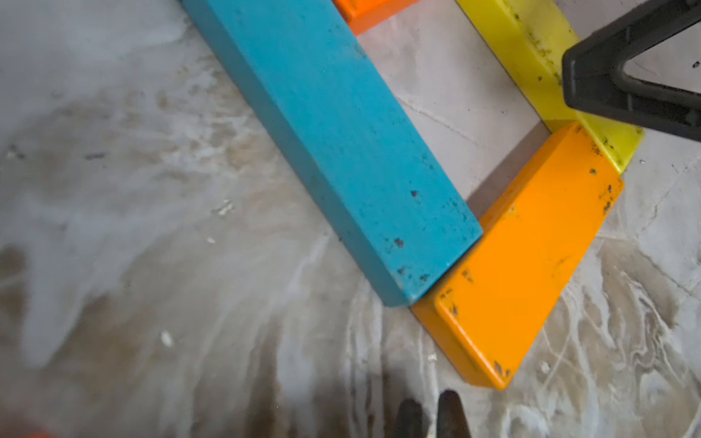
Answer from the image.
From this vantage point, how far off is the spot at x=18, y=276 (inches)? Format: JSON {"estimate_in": 3.3}
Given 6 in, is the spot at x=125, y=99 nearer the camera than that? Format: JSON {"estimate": true}
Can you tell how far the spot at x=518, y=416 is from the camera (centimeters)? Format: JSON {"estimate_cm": 11.1}
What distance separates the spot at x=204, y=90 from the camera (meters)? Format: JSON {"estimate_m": 0.102}
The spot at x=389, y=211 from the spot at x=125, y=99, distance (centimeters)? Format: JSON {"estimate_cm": 6.3}
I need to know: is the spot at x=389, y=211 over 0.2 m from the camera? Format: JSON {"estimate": false}
